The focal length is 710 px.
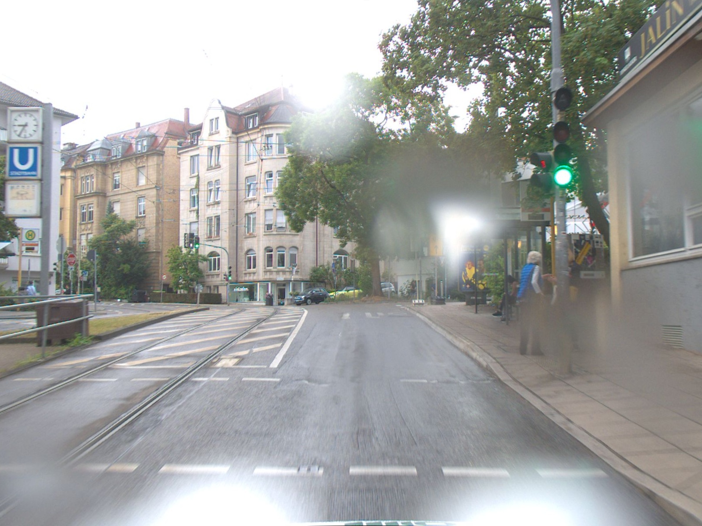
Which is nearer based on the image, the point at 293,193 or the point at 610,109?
the point at 610,109

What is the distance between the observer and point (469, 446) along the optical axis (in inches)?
254

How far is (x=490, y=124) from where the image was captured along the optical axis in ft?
53.8

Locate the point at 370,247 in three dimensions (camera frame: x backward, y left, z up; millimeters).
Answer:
(-48721, -1361, 1038)

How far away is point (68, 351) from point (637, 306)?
34.6ft

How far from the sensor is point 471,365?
441 inches

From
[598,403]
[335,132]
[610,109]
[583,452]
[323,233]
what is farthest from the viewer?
[323,233]

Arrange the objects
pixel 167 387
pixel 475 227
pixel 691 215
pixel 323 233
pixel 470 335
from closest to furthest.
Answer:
pixel 167 387, pixel 691 215, pixel 470 335, pixel 475 227, pixel 323 233

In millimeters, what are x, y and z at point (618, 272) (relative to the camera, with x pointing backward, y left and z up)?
(-13470, -5119, -168)

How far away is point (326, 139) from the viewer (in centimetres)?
4754

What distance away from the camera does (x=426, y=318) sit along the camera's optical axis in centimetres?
2038

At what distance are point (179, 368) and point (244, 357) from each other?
1433 mm

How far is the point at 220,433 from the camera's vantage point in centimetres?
693

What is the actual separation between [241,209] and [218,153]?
6.87m

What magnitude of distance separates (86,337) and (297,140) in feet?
122

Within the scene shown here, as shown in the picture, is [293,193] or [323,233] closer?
[293,193]

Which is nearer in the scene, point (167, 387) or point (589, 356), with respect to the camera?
point (167, 387)

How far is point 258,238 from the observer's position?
242 ft

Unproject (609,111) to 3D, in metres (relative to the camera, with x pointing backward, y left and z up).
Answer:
(-12.91, -4.74, 2.66)

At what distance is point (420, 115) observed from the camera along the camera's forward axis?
159 ft

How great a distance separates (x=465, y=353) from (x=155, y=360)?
17.5ft

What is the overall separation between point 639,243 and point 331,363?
247 inches

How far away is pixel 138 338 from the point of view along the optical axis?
52.0 ft
